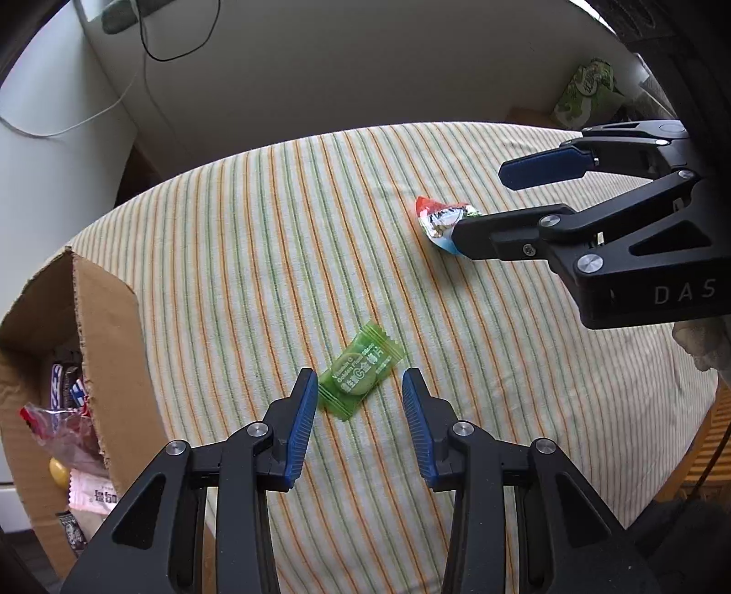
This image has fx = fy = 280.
What's the distance from my viewpoint to the point at 199,450, in m? Number only. 0.068
What's the distance from my viewpoint to the point at 412,256, in m? Number only. 0.156
What's the distance from my viewpoint to the point at 288,147, in m? Number only. 0.177
What's the distance from my viewpoint to the point at 352,213, in m? Number only. 0.162
